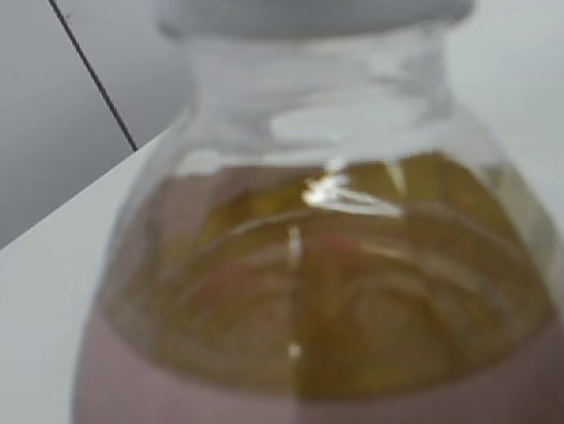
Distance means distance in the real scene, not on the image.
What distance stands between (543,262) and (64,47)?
475 millimetres

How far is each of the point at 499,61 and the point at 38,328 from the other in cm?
33.4

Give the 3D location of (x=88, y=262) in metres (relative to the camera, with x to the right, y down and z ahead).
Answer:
(-0.121, 0.031, 0.437)

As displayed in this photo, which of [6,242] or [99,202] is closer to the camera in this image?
[99,202]

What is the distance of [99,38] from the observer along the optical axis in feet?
2.10

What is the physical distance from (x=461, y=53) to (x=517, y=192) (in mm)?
176

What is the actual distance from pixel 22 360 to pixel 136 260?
8.0 centimetres

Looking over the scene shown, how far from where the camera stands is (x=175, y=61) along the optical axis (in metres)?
0.70

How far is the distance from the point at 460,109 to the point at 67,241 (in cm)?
27.2

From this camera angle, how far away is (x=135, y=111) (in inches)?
26.89

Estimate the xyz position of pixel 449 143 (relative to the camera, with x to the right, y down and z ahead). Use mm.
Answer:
(99, -40, 398)

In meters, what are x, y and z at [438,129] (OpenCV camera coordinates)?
(0.096, -0.050, 0.415)

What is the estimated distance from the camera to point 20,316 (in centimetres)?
41.4

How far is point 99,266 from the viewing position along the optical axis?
42.7cm

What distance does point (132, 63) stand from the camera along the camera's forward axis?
26.35 inches

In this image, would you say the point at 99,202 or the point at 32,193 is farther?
the point at 32,193

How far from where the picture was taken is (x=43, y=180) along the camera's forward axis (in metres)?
0.63

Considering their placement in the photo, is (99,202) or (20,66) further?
(20,66)

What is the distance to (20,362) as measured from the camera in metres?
0.38

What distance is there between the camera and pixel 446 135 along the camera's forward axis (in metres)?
0.41

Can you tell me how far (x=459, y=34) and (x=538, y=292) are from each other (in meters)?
0.28
